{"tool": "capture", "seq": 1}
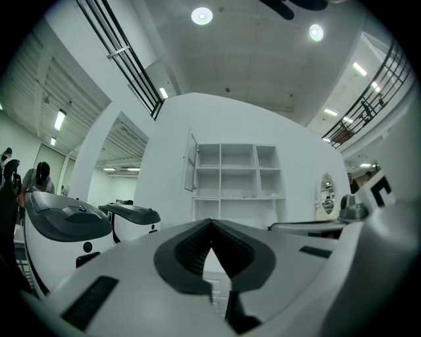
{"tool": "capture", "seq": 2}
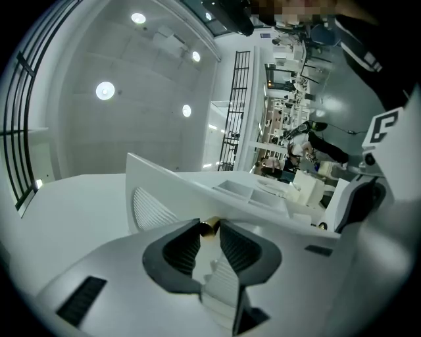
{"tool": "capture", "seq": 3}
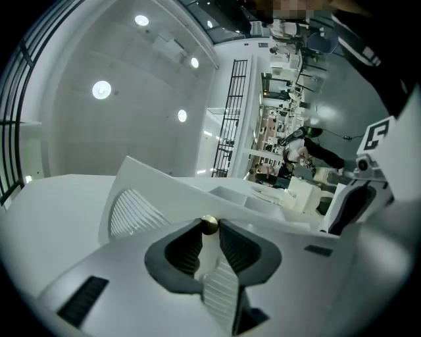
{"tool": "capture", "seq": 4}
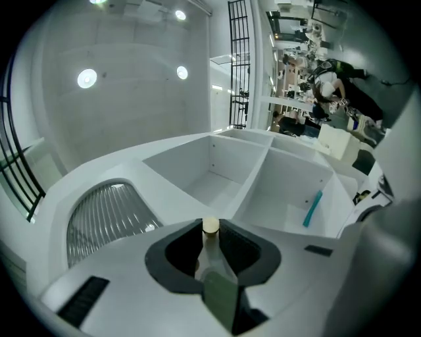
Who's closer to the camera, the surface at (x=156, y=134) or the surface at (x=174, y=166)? The surface at (x=174, y=166)
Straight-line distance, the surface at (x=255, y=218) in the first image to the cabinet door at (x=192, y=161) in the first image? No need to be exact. Roughly 101 cm
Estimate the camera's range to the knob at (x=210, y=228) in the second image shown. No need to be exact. Roughly 10 cm
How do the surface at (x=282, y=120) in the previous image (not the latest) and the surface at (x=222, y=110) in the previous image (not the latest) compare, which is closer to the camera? The surface at (x=282, y=120) in the previous image (not the latest)
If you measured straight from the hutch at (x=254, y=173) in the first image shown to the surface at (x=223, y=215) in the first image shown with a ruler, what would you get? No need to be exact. Roughly 62 cm
